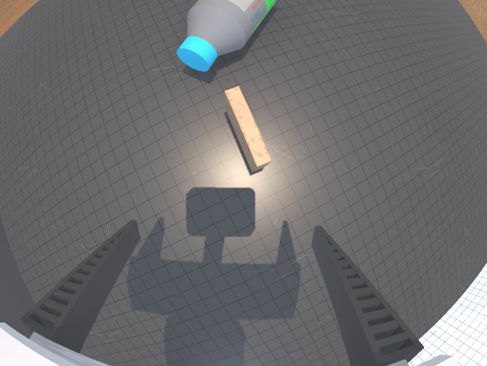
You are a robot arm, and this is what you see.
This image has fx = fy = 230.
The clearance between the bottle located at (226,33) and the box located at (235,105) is 3.0 cm.
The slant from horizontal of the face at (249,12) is 53 degrees.
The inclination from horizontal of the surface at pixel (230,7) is 23 degrees.
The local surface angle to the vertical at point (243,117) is 90 degrees.
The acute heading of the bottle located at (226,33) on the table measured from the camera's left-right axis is 63 degrees.
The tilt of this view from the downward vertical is 3 degrees.
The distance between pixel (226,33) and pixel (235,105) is 6.2 cm.
